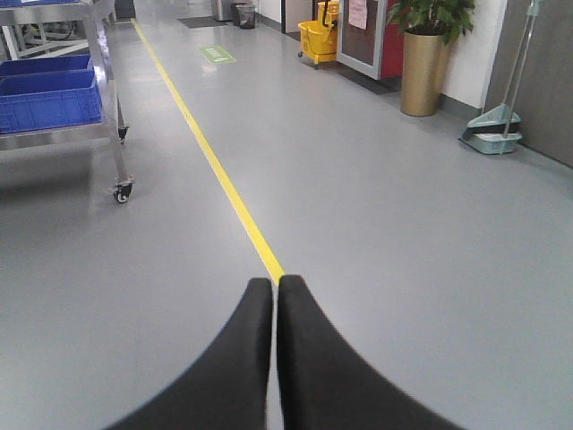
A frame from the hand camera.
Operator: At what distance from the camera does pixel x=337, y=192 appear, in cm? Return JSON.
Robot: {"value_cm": 216.3}
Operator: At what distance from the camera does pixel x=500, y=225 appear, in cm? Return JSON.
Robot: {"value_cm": 188.6}
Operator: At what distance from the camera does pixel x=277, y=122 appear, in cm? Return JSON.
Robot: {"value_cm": 306.0}
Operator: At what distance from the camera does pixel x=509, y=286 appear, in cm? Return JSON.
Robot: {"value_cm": 155.2}
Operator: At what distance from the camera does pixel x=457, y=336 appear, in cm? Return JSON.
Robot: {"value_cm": 136.5}
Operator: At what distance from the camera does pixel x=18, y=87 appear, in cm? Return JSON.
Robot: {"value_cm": 190.7}
